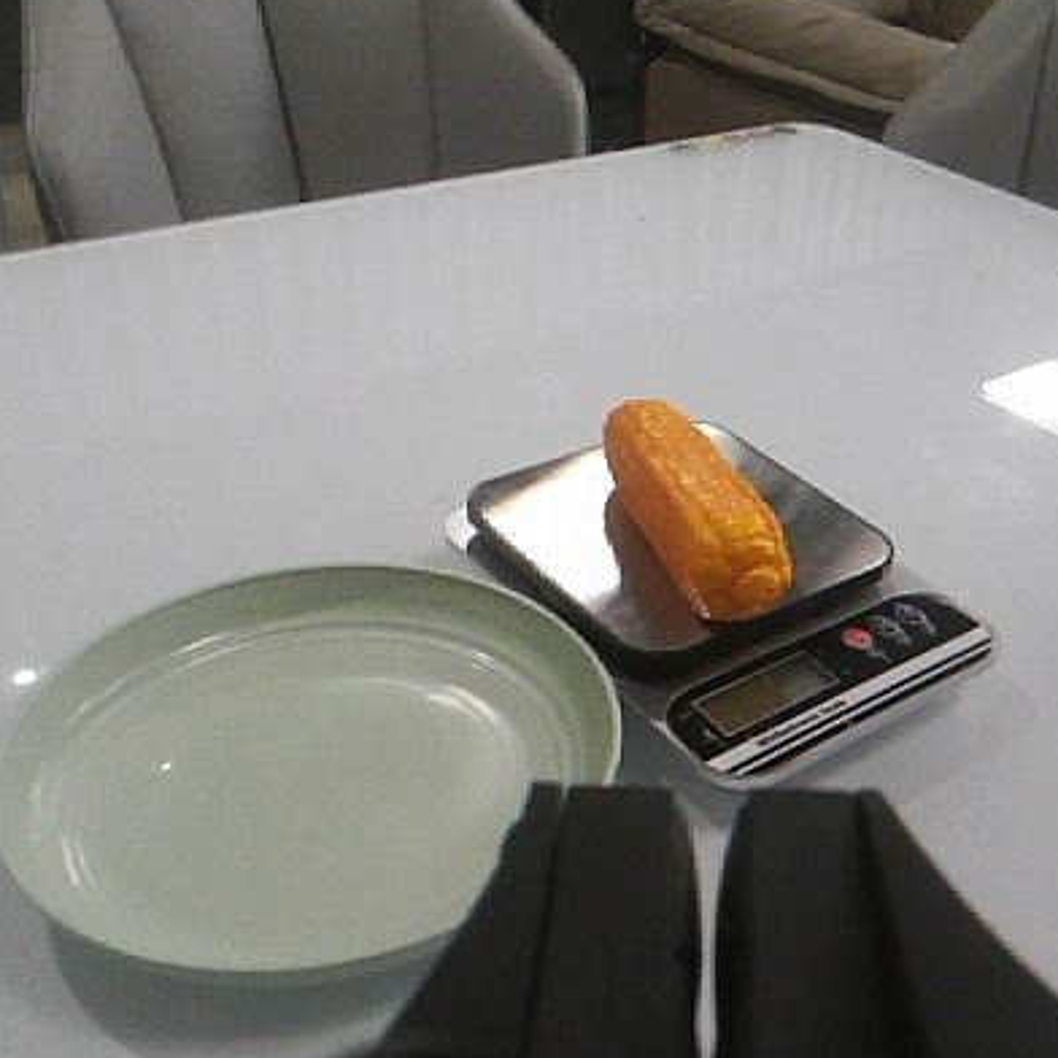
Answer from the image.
Where should a robot be, left or right of the corn, to pull it away from the side edge of the picture it's nearest?
left
To remove the corn from the shot by discarding one half, left or right, which half goes?
right
